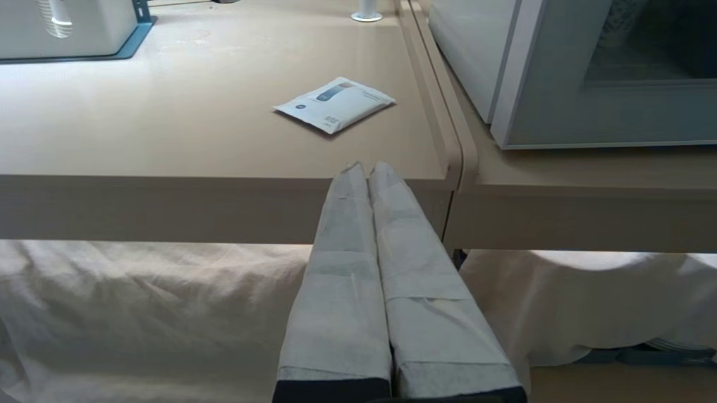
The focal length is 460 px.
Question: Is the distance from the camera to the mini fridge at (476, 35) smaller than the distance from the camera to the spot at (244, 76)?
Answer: Yes

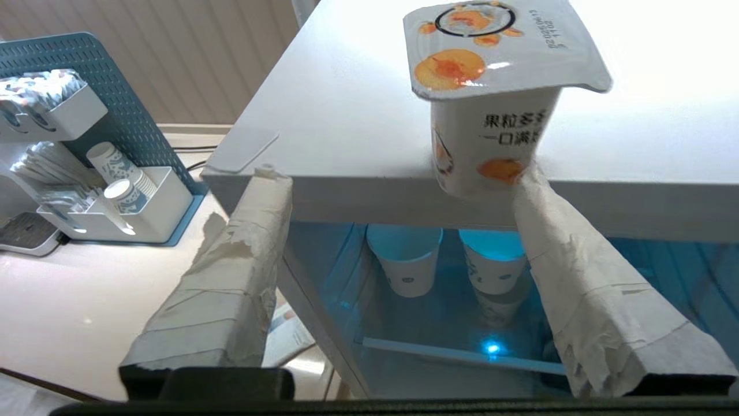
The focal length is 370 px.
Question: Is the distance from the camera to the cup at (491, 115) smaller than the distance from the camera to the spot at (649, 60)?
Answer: Yes

